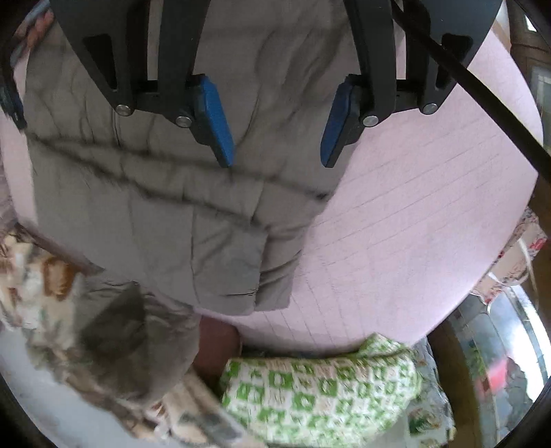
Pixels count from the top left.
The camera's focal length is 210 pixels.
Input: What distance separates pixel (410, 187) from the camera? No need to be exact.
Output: 22 cm
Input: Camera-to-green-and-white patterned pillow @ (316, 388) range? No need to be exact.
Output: 29 cm
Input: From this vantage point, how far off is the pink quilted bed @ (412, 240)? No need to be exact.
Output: 27 cm
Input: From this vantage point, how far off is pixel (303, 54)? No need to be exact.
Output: 14 cm
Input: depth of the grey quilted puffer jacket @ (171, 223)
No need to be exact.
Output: 17 cm
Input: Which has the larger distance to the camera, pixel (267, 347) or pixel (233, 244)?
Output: pixel (267, 347)
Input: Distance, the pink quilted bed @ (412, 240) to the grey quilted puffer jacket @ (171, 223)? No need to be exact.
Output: 31 cm
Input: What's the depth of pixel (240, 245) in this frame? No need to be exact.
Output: 18 cm
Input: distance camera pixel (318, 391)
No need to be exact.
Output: 29 cm
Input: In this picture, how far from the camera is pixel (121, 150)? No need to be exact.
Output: 18 cm
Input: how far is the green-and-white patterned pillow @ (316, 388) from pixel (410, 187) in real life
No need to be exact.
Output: 37 cm
